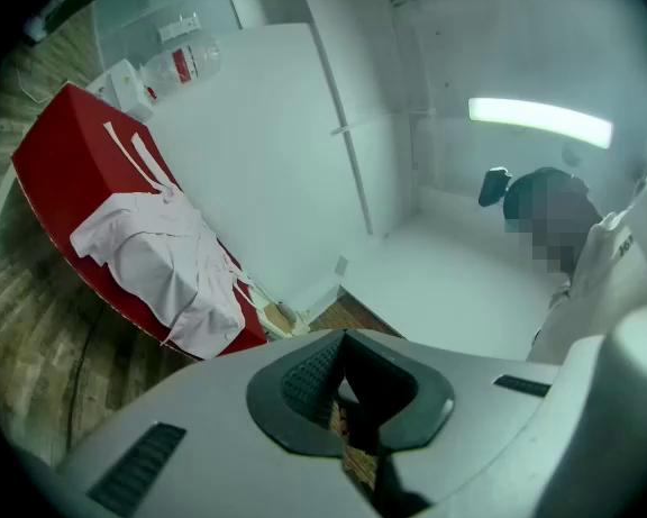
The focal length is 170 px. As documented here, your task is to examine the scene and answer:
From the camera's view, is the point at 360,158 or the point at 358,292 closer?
the point at 360,158

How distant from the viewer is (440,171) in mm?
1633

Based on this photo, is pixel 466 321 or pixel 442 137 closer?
pixel 466 321

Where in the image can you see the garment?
[162,260]

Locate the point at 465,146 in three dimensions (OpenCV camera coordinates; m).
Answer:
(1.488, -1.190, 1.215)

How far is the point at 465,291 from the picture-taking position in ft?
4.17

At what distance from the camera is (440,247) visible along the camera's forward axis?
66.95 inches

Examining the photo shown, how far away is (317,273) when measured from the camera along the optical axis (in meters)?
1.86

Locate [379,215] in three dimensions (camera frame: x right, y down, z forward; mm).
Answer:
(659, -523, 1909)

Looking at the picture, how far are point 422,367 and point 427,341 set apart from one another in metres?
1.52

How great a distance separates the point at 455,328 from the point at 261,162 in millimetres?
2016

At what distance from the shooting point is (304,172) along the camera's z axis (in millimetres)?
1300

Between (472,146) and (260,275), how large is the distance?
2499 mm

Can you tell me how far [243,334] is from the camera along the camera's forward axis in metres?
0.67

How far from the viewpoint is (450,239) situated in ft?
5.62

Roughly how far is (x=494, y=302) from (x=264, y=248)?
210.0 centimetres

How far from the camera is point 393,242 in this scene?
6.641ft
